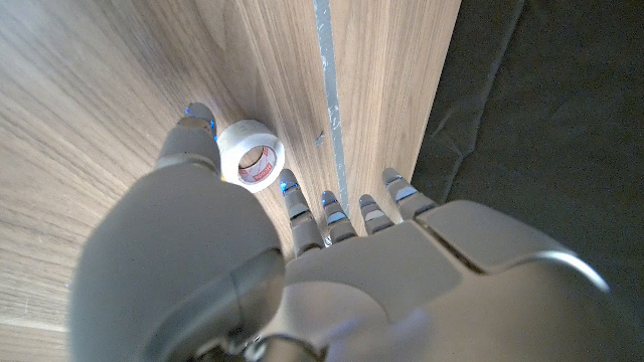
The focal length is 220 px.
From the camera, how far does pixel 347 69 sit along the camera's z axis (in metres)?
0.276

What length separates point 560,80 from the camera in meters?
0.318

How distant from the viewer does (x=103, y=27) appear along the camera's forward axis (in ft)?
0.437

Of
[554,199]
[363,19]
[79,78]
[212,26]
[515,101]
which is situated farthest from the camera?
[554,199]

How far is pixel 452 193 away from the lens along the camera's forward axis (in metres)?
0.615

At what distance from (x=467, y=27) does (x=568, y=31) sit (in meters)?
0.123

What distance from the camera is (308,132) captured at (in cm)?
28.9

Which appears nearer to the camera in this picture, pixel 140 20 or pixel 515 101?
pixel 140 20

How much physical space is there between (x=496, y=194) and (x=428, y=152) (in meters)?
0.173

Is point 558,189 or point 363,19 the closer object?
point 363,19

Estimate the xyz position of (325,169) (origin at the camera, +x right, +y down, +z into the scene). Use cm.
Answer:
(1.4, -2.6, 35.8)

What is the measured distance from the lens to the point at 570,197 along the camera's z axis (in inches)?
15.66

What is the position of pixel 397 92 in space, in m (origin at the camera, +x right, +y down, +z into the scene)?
(0.134, -0.144, 0.370)

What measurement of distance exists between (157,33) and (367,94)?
253 mm

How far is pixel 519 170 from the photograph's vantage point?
0.439m

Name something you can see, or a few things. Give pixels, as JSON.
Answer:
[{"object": "roll", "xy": [253, 154]}]

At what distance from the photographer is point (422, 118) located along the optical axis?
1.588ft

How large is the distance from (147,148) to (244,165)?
0.091 meters
